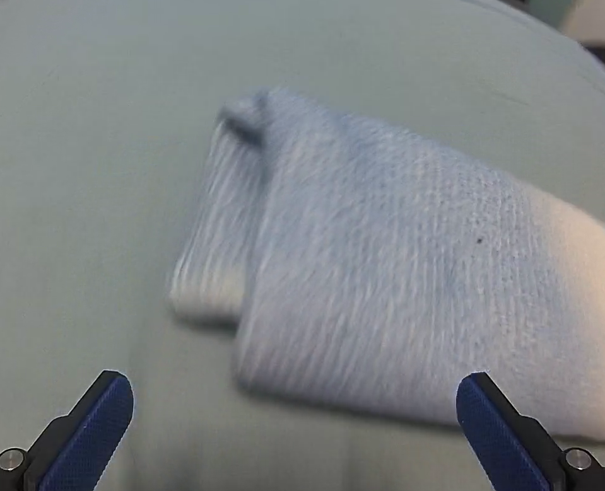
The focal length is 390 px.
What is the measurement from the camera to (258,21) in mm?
374

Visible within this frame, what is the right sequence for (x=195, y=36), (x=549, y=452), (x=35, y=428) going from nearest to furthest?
(x=549, y=452) < (x=35, y=428) < (x=195, y=36)

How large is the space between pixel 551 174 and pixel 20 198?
1.624 ft

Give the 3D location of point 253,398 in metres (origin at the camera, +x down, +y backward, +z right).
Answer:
(0.084, -0.200, -0.027)

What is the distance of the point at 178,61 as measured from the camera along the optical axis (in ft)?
1.059

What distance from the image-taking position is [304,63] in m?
0.344

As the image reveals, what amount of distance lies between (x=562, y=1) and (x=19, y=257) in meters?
2.220

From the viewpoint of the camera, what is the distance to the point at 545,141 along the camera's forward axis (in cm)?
38.3

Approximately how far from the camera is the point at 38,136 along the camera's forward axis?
0.848 ft

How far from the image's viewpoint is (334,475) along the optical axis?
0.185m

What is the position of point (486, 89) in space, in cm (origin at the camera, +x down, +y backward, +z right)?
(-18.8, -40.0, 22.0)

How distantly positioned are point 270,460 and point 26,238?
21.5 centimetres

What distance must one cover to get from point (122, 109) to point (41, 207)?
0.353 feet

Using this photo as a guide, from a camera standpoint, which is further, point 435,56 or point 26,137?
point 435,56

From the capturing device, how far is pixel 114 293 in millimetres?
216

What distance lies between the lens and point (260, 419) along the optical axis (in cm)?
19.4

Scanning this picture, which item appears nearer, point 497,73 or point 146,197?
point 146,197

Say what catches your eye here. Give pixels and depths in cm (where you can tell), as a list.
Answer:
- bed (5, 201): 22.7 cm
- pale blue knit garment (389, 258)
